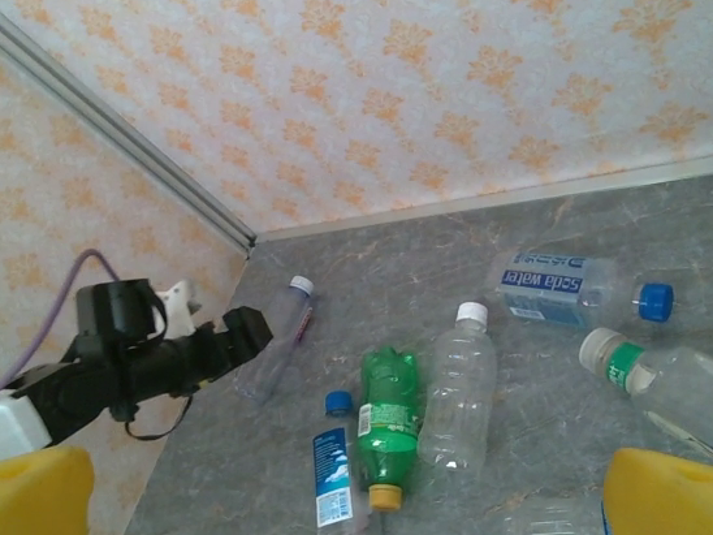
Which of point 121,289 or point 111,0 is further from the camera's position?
point 111,0

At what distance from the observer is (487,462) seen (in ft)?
1.542

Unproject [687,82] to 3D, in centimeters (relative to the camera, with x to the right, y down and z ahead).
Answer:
(31.1, -17.3, 48.3)

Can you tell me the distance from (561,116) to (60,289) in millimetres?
704

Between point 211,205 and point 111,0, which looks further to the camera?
point 211,205

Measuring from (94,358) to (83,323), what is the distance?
3.9 cm

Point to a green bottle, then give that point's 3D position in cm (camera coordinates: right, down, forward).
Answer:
(385, 409), at (2.8, 13.9, 49.6)

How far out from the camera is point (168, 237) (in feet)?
2.873

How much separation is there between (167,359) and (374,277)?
0.969 feet

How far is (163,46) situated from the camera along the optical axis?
647 millimetres

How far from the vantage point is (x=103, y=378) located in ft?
1.500

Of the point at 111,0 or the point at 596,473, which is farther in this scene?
the point at 111,0

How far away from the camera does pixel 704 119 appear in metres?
0.507

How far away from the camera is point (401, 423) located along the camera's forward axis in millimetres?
489

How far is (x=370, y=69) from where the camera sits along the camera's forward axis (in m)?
0.582

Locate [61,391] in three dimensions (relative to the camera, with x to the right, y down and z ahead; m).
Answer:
(-0.254, 0.106, 0.428)

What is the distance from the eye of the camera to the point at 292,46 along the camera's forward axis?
58.7cm

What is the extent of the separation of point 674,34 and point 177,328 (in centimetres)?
56.9
